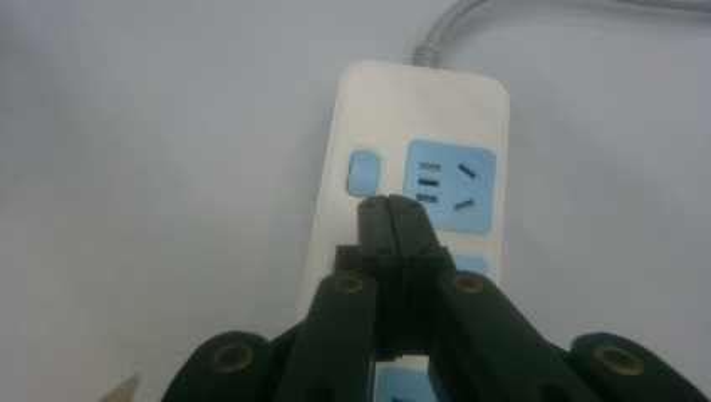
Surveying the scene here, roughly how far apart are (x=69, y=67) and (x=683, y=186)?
30.8 centimetres

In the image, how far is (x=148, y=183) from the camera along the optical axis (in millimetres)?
171

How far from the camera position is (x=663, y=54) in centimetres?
19.0

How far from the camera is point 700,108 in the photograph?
0.183 m

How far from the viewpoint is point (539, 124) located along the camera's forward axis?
18.0 centimetres

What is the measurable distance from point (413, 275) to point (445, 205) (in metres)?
0.066

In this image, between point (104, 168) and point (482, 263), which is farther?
point (104, 168)

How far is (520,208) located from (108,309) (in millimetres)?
190

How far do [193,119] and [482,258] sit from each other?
0.147 meters

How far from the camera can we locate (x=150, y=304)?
15.8 centimetres

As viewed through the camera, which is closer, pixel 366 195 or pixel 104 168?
pixel 366 195

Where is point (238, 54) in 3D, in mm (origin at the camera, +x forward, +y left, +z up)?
(187, 60, 75)

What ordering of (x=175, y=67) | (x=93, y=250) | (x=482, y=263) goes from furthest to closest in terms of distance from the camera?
(x=175, y=67)
(x=93, y=250)
(x=482, y=263)

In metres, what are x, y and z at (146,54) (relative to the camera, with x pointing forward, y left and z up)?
(0.186, 0.107, 0.075)

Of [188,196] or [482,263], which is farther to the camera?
[188,196]

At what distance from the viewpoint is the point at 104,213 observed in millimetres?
167

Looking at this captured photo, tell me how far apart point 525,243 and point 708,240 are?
3.35 inches

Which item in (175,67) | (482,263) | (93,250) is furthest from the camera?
(175,67)

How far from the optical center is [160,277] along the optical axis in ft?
0.528

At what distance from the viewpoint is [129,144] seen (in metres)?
0.175

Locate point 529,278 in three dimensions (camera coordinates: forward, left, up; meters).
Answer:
(0.162, -0.078, -0.035)

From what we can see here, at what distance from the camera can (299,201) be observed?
0.170m

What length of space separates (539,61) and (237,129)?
0.158 meters
